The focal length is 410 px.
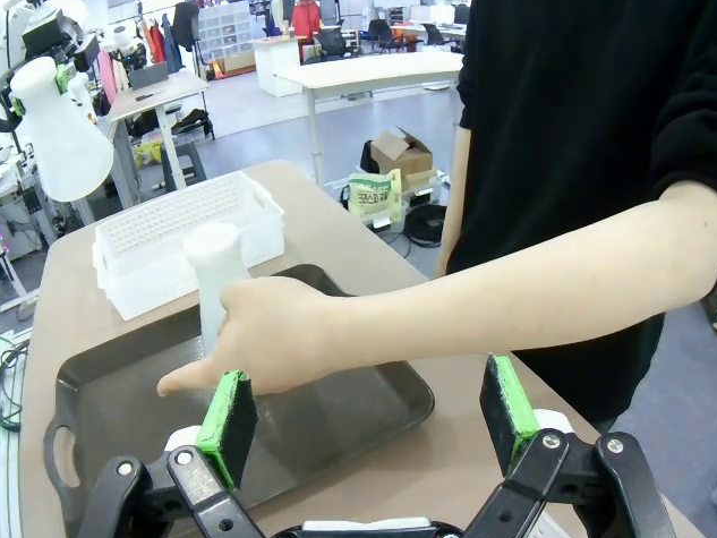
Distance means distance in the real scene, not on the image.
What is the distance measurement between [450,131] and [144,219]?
140.26 inches

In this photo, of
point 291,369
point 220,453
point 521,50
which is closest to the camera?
point 220,453

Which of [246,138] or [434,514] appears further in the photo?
[246,138]

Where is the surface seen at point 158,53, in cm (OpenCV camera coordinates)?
(-189.6, -204.9, 319.6)

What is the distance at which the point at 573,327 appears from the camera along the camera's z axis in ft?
0.748

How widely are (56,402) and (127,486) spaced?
0.446 meters

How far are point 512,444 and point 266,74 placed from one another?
5933mm

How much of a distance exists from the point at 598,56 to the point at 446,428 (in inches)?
14.80

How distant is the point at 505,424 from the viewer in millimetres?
106

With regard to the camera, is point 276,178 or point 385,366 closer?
point 385,366

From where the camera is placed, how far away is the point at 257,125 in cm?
410.1

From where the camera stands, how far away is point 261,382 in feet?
0.836

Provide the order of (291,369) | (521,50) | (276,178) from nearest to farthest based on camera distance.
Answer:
(291,369) → (521,50) → (276,178)

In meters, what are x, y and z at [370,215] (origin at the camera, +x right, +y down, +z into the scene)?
(0.066, -0.283, 2.170)

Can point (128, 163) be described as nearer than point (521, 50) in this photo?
No

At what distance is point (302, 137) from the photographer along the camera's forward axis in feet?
12.034

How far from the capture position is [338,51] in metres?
5.575

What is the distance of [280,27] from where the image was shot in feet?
18.286

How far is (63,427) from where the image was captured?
1.205 ft

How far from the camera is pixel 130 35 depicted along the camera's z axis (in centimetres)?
159.0

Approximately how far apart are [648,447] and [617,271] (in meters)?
1.390

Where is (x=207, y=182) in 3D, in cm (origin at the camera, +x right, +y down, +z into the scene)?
(-26.8, -15.4, 68.9)

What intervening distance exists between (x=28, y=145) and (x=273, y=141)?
2.186 m
